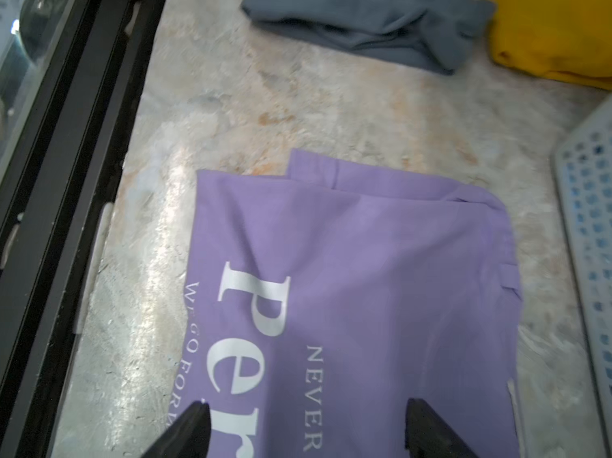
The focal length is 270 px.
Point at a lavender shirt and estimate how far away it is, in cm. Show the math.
Location: (371, 267)
Edge pixels: (184, 302), (522, 308)
Size in pixels = sqrt((522 - 184)^2 + (308 - 302)^2) = 338 px
Actual size ≈ 24.0 cm
Depth = focal length * actual size / size in pixels = 270 * 24.0 / 338 = 19.2 cm
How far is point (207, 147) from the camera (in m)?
0.196
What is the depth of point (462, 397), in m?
0.189
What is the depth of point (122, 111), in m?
0.193
